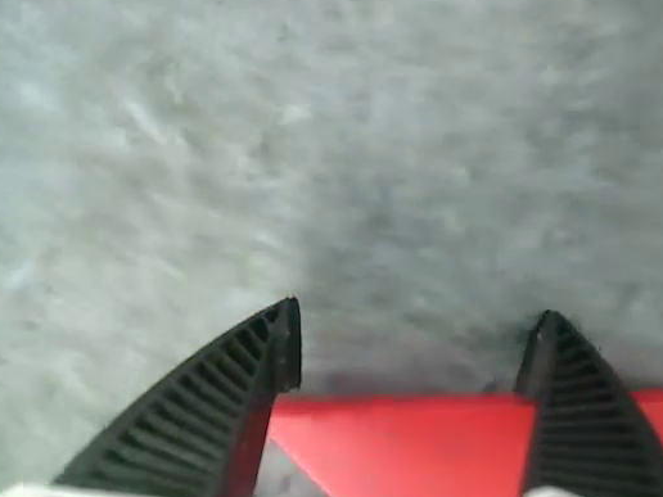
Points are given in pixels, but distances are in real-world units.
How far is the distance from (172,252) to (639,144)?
0.351 ft

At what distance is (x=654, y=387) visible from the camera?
0.427 feet

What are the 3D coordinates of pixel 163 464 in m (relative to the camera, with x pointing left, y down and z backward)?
(0.024, 0.031, -0.085)

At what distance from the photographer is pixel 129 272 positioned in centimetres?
14.6

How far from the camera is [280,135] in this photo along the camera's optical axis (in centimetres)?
13.4

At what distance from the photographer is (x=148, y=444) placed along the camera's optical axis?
3.46 inches

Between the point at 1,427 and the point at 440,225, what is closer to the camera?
the point at 440,225

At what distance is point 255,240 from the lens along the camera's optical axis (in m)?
0.139

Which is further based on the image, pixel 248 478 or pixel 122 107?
pixel 122 107

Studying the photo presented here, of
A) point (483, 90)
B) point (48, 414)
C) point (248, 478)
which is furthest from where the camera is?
point (48, 414)

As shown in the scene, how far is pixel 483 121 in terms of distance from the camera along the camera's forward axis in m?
0.126

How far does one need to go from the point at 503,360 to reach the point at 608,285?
28 millimetres

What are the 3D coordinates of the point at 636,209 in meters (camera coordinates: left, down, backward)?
(-0.063, -0.008, -0.122)

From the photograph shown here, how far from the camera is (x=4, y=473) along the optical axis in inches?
6.57

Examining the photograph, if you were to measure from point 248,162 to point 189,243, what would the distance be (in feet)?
0.082

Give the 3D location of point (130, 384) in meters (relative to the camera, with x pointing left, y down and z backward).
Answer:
(0.052, 0.035, -0.152)

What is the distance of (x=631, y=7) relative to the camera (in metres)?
0.118

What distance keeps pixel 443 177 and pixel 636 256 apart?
4.3 cm

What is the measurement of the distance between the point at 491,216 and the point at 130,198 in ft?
0.282

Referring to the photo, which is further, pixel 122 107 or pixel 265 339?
pixel 122 107

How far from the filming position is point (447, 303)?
0.440ft

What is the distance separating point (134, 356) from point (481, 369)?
0.281 feet

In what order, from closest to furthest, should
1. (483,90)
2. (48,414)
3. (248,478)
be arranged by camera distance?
(248,478)
(483,90)
(48,414)
